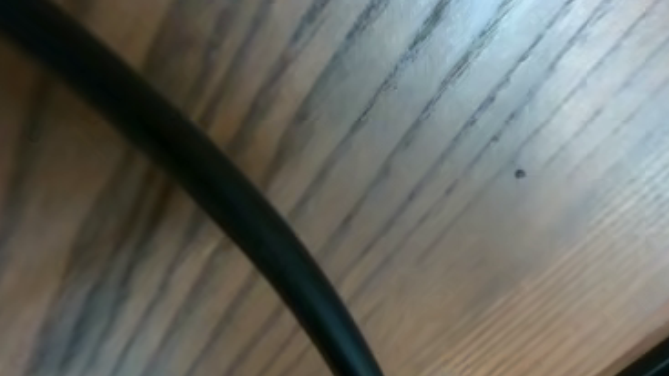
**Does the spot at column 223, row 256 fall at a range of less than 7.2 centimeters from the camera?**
No

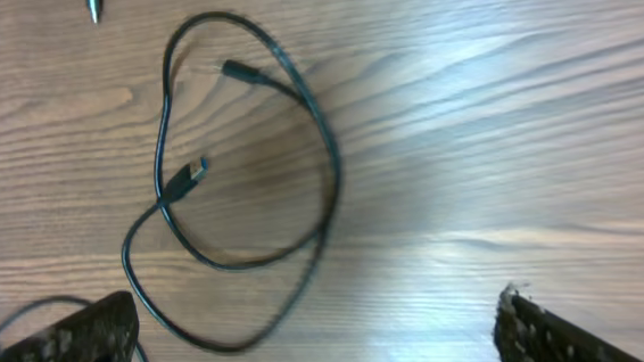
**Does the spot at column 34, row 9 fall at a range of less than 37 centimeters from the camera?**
Yes

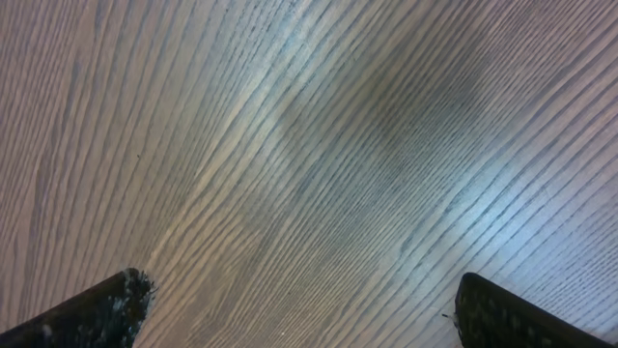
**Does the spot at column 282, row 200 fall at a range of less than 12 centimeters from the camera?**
No

